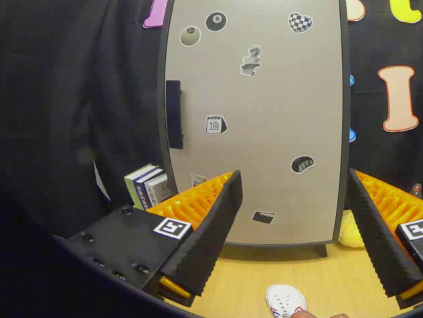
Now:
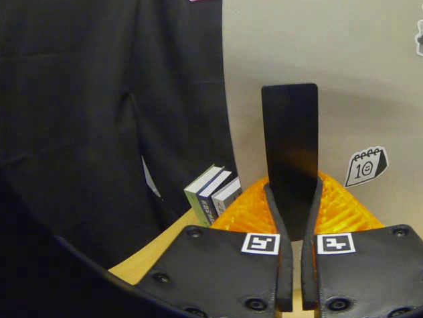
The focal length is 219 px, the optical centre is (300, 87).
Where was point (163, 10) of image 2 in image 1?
[122, 32]
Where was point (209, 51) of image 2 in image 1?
[152, 70]
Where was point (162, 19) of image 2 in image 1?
[120, 40]
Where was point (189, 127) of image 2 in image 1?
[132, 133]
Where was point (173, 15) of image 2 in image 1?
[128, 38]
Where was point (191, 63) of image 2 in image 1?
[137, 79]
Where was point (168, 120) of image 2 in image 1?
[116, 125]
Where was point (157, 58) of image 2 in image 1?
[112, 72]
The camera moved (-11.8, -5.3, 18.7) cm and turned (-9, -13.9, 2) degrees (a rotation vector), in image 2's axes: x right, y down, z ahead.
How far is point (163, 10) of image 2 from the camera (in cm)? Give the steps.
Match in image 1: (122, 32)
Lens distortion: too large to triangulate
Depth by eye ≈ 71.2 cm
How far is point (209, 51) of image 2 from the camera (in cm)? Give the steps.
Match in image 1: (152, 70)
Lens distortion: too large to triangulate
Depth by eye ≈ 71.6 cm
